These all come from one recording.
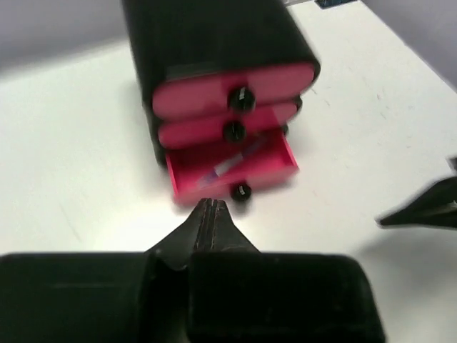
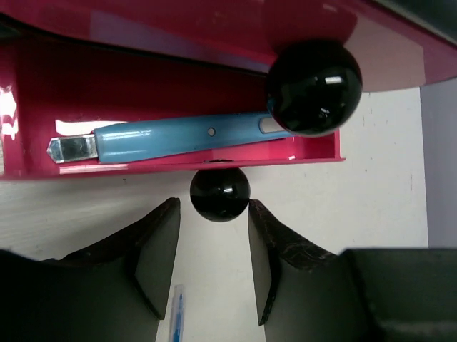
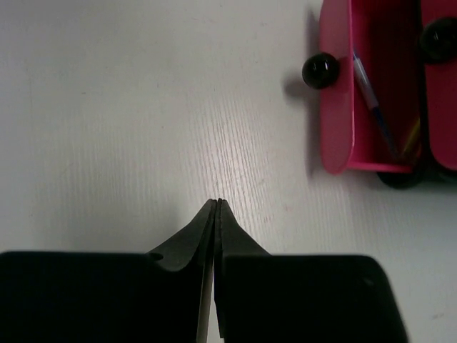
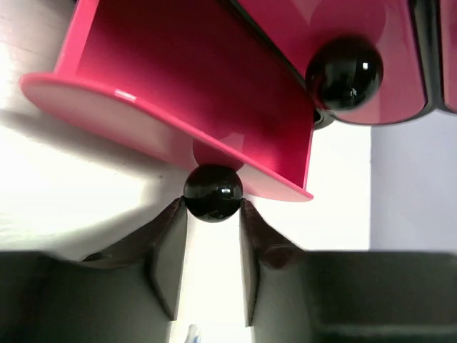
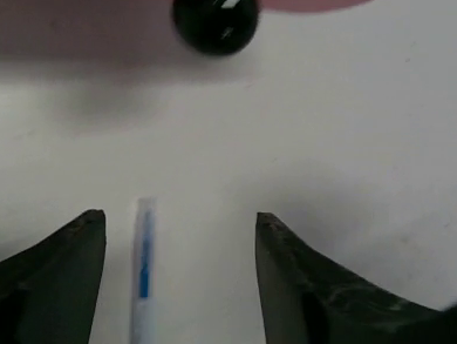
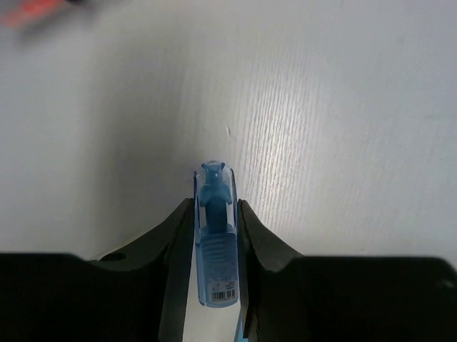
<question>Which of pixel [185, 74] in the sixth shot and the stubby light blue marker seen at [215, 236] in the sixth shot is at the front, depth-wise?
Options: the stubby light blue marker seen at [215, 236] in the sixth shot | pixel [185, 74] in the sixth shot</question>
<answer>the stubby light blue marker seen at [215, 236] in the sixth shot</answer>
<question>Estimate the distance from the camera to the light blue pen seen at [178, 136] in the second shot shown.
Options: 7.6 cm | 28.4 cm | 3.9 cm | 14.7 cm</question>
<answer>14.7 cm</answer>
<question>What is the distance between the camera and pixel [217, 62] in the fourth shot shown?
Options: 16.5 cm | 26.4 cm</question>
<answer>16.5 cm</answer>
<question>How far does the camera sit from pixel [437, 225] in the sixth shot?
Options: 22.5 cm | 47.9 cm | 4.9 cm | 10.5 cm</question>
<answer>22.5 cm</answer>
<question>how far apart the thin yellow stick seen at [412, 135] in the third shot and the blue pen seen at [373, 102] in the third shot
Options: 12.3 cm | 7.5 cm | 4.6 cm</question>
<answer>4.6 cm</answer>
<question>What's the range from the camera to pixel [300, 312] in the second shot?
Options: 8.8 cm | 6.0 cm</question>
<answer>6.0 cm</answer>
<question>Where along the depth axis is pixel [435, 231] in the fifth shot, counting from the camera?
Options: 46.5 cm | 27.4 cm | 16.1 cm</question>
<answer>46.5 cm</answer>
